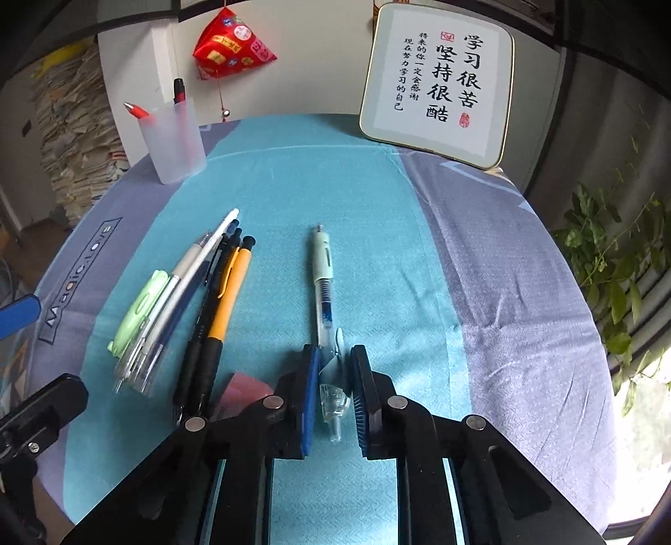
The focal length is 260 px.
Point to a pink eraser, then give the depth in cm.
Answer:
[245, 387], 10.7 cm

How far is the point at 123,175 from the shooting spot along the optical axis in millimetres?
288

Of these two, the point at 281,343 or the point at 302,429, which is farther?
the point at 281,343

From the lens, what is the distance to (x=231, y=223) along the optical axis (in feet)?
0.614

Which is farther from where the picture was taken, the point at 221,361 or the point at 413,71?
the point at 413,71

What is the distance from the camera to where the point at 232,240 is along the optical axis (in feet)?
0.552

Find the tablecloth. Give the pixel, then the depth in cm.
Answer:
[377,201], 20.9 cm

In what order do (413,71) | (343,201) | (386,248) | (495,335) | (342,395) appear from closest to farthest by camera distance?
(342,395), (495,335), (386,248), (343,201), (413,71)

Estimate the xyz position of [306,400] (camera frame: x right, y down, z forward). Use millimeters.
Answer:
(-9, 39, 82)

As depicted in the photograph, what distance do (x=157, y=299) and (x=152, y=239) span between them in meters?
0.084

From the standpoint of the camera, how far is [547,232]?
0.637 ft

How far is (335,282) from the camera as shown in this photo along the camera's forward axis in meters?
0.156

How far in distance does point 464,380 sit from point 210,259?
0.175 metres

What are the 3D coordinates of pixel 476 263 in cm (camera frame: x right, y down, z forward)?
(10.3, -1.7, 16.6)

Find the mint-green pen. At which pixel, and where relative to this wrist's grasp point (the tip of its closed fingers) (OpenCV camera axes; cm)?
[323, 276], offset (-0.7, -4.2, 2.2)

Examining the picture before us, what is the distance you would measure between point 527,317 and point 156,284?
247 millimetres

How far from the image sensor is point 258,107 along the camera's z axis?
53.8 centimetres

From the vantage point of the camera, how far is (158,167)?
0.227 m

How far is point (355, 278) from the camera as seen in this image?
158 mm

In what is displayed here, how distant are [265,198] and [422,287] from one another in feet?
0.497
